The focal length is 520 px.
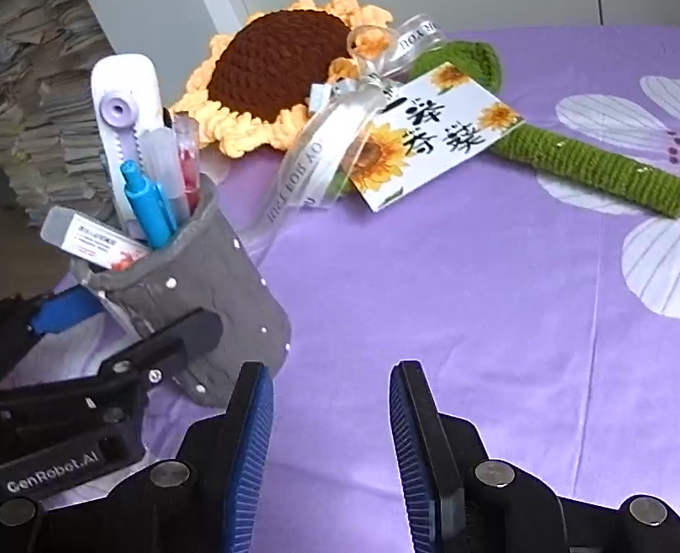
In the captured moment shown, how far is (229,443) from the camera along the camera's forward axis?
0.293 ft

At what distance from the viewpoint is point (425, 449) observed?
83mm

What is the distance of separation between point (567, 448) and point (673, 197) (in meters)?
0.14

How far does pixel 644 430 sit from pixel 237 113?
0.34 m

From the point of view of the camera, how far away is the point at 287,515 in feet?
0.66

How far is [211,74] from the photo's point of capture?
426 mm

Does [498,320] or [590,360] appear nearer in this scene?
[590,360]

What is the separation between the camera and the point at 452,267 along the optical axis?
26.6 cm

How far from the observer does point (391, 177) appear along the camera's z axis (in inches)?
11.62

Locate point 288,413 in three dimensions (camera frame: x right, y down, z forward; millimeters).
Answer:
(-24, 64, 236)

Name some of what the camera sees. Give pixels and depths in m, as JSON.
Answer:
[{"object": "crochet sunflower", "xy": [287, 71], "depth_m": 0.362}, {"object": "card", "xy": [430, 139], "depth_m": 0.302}, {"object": "holder", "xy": [220, 290], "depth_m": 0.208}, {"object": "green stem", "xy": [589, 160], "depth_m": 0.256}]

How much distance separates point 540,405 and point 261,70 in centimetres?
30.2

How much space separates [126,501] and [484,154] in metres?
0.30

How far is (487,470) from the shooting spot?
0.08 metres

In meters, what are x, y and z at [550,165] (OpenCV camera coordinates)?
(0.121, -0.062, 0.275)

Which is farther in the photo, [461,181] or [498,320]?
[461,181]

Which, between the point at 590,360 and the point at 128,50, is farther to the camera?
the point at 128,50

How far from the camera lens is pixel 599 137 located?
293 mm
